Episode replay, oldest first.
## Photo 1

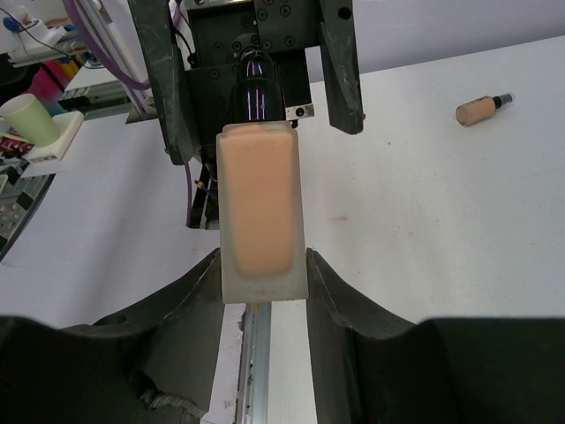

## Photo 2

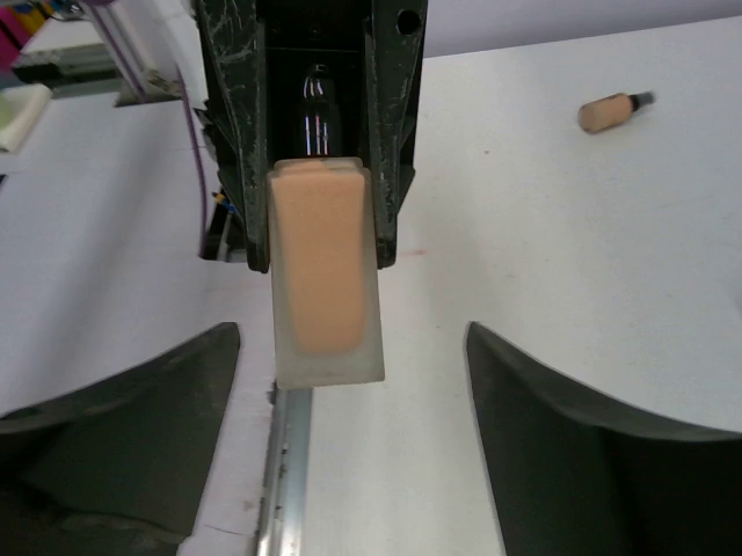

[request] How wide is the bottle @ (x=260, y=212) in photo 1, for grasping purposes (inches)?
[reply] roughly 1.2 inches
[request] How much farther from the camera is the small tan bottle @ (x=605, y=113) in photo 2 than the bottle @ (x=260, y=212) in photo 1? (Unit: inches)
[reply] 17.0 inches
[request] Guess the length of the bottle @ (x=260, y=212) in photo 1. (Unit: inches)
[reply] roughly 4.1 inches
